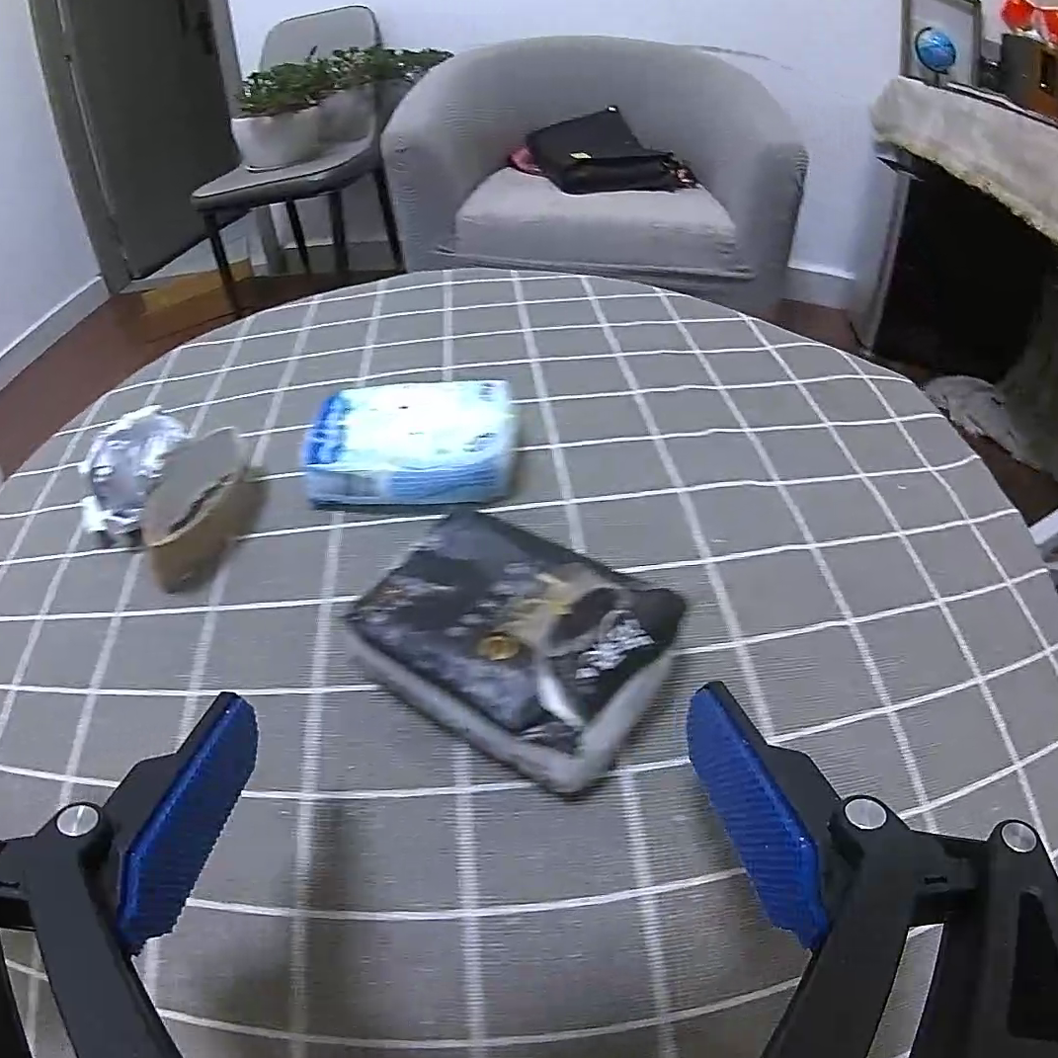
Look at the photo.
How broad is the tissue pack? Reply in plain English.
A grasp on the tissue pack requires a jaw opening of about 8.0 centimetres.
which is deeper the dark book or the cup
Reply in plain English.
Between the dark book and the cup, the one lying at greater depth is the cup.
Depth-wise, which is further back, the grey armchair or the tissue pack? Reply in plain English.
Measured from the camera, the farther of the grey armchair and the tissue pack is the grey armchair.
